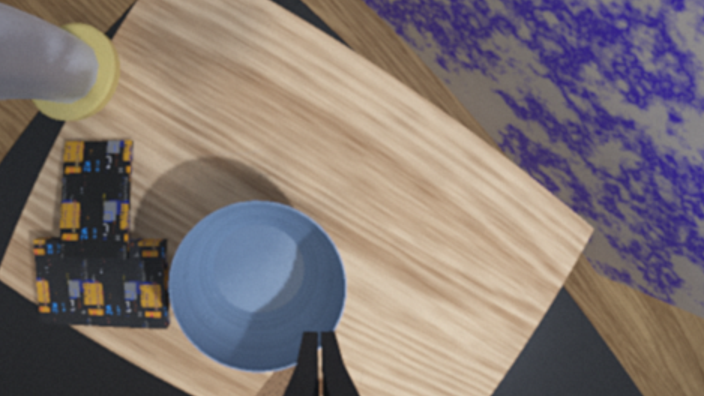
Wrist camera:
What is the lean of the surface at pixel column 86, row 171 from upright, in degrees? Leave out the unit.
78
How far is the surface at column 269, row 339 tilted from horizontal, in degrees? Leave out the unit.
66
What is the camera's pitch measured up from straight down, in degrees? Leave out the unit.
11
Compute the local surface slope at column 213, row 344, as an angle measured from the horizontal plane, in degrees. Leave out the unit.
78
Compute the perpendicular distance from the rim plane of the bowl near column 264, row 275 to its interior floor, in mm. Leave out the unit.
71
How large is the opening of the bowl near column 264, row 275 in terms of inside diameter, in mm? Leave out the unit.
138
